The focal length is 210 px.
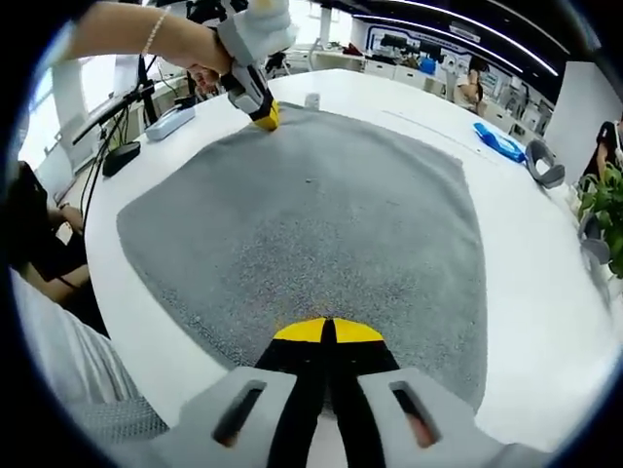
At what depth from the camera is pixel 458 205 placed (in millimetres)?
206

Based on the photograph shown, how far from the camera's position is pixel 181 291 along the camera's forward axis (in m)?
0.123

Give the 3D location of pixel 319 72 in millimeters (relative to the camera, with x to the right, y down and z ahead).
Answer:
(-13, -678, 719)

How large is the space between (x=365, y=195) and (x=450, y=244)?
9.7 cm

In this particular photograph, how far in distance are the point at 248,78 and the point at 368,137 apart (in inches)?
7.54

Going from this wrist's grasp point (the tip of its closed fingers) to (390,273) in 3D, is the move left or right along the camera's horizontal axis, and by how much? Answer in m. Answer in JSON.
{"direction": "right", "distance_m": 0.040}

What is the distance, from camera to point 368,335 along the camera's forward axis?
0.277ft

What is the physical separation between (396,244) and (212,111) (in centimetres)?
46.0

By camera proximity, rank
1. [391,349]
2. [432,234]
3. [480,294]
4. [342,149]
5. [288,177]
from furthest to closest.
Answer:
1. [342,149]
2. [288,177]
3. [432,234]
4. [480,294]
5. [391,349]

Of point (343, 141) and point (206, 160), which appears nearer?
point (206, 160)

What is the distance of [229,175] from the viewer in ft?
0.684

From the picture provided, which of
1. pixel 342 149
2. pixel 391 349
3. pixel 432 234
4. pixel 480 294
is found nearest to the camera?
pixel 391 349

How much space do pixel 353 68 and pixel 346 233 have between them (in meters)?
4.048

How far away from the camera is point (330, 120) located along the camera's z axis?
1.054ft

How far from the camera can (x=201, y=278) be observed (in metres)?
0.133

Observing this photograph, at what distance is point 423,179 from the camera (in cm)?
22.9

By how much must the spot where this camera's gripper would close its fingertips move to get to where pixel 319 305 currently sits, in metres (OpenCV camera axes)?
(-0.013, -0.004, 0.001)

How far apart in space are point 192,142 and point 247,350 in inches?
12.35

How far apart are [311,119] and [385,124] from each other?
13.7 cm

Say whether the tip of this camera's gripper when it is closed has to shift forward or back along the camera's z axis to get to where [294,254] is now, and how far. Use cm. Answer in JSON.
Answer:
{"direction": "forward", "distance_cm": 2.5}

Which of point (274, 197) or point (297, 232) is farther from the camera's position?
point (274, 197)

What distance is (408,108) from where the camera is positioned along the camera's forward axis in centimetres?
44.2

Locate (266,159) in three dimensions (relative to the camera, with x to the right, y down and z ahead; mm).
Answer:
(-67, -81, 231)

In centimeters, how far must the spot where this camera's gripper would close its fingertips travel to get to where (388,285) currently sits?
4.1

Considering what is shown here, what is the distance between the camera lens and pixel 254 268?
0.143 m

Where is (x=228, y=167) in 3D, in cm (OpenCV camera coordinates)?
(-11.2, -7.1, 21.9)

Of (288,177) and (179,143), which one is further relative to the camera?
(179,143)
